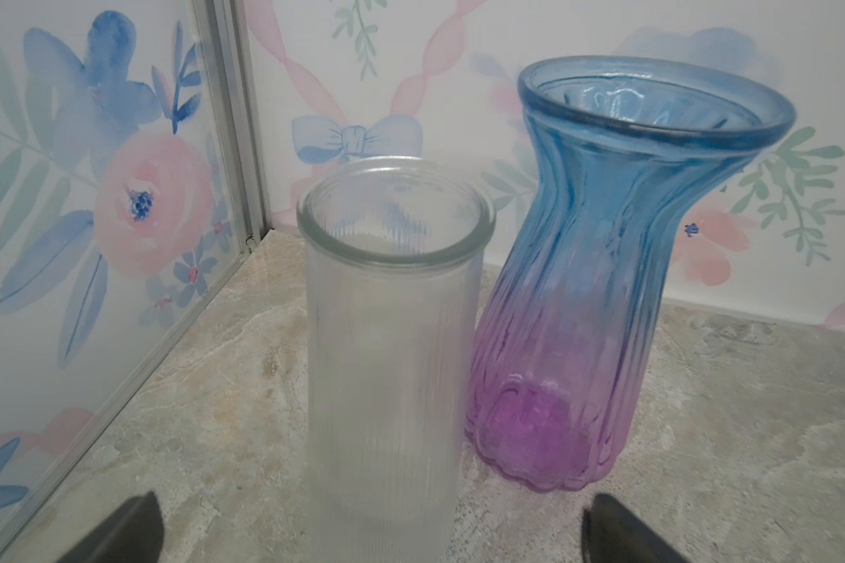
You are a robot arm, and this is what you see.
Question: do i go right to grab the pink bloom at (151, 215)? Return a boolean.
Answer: false

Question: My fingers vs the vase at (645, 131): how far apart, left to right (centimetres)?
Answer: 9.5 centimetres to the right

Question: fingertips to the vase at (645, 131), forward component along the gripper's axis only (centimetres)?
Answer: ~9.0 centimetres

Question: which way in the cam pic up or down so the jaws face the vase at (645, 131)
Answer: up

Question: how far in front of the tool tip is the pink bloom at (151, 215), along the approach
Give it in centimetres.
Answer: ~31.4 centimetres

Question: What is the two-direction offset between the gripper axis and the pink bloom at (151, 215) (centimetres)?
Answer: 19.1 centimetres to the left and 5.3 centimetres down

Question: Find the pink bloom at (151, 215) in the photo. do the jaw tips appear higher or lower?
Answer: lower

